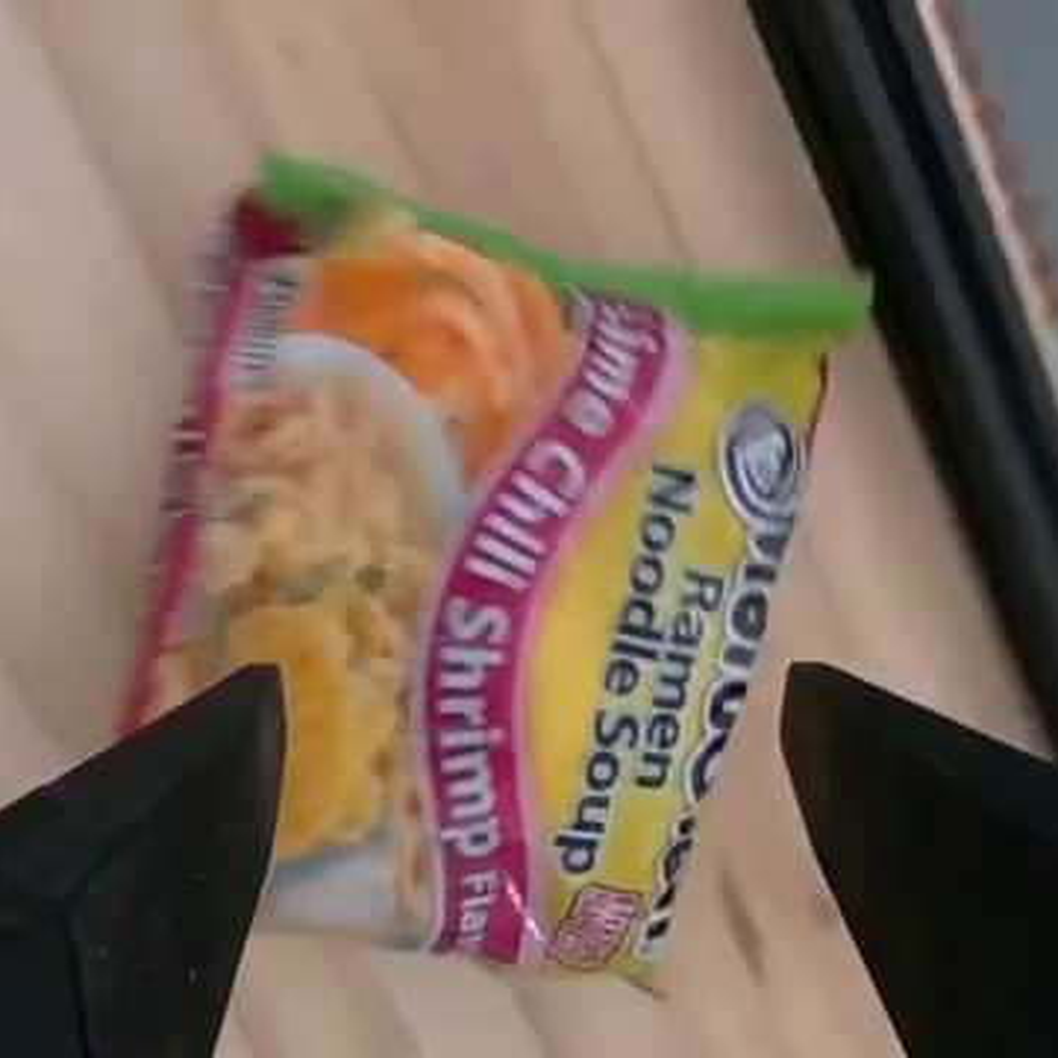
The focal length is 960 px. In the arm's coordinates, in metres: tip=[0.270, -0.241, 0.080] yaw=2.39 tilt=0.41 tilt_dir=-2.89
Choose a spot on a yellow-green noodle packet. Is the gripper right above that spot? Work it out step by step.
Yellow-green noodle packet: at (480, 574)
Spot straight below the gripper: (457, 647)
Error right in the picture ~ 0.003 m
Error up in the picture ~ 0.011 m
Picture right, in the arm's axes = (cos(yaw), sin(yaw)) = (cos(2.39), sin(2.39)) = (-0.731, 0.683)
Picture up, in the arm's axes = (-sin(yaw), cos(yaw)) = (-0.683, -0.731)
Move = error right * picture right + error up * picture up = 0.003 * (-0.731, 0.683) + 0.011 * (-0.683, -0.731) = (-0.010, -0.006) m
New position = tip + move = (0.270, -0.241) + (-0.010, -0.006) = (0.260, -0.247) m
Distance to move = sqrt((-0.010)**2 + (-0.006)**2) = 0.012 m
Lined up (within 0.02 m)? 0.012 < 0.02, so yes
